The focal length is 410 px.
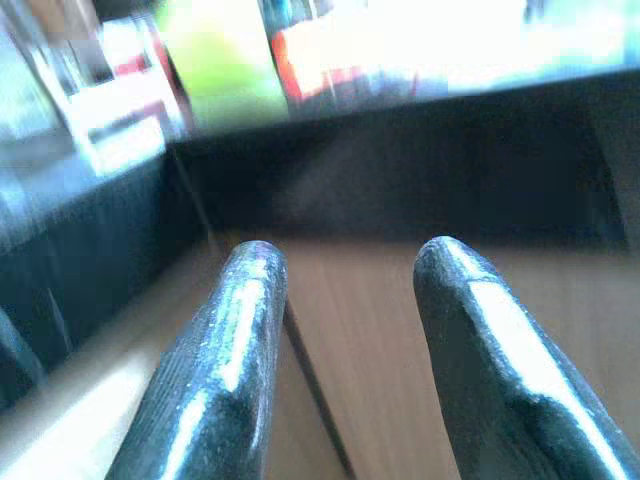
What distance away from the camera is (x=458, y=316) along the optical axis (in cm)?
7.1

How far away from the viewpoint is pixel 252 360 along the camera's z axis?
6.1 cm

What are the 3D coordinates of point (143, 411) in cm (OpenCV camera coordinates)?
(-2.5, 2.5, 5.6)

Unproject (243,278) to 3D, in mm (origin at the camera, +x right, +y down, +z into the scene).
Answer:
(-15, 7, 75)

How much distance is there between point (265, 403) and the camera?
2.58 inches

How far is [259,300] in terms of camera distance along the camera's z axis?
7.0 centimetres

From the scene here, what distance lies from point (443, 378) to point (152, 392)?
0.184ft

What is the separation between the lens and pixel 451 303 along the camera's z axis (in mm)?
75

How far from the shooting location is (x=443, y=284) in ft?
0.265

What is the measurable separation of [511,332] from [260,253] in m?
0.052

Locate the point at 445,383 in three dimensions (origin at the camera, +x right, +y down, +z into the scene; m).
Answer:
(0.025, 0.030, 0.081)

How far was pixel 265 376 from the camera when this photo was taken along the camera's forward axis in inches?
2.58

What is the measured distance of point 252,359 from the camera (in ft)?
0.199

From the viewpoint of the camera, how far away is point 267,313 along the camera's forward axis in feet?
0.228

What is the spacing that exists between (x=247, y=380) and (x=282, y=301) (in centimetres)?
3.3
